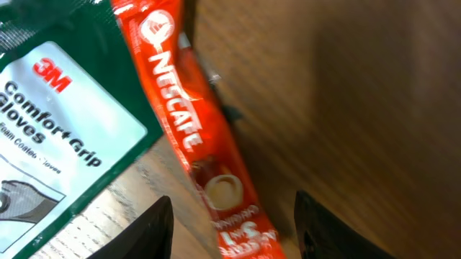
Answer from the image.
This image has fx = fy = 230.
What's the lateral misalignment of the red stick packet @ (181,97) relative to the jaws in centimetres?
left by 2.2
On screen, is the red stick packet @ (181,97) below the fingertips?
no
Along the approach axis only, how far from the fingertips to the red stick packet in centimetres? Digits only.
3.5
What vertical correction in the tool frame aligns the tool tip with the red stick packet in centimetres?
up by 3.8
